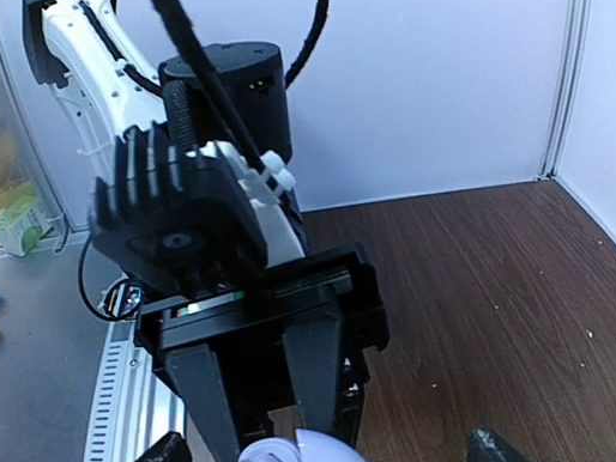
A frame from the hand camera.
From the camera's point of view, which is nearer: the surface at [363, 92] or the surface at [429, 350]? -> The surface at [429, 350].
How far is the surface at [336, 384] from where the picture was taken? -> Approximately 12.1 cm.
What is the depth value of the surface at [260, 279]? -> Approximately 15.2 cm.
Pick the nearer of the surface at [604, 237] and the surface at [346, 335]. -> The surface at [346, 335].
